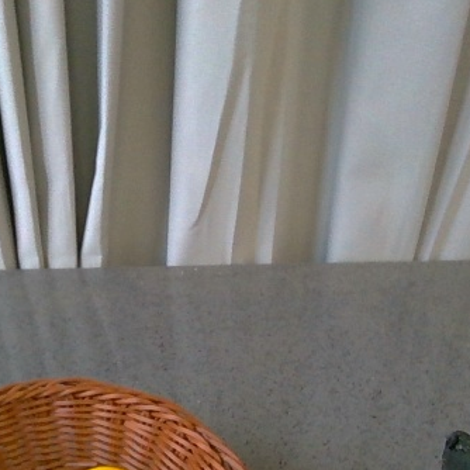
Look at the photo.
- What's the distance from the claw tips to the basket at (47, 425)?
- 29.2 centimeters
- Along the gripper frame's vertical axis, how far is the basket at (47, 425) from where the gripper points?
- down 17.9 centimeters
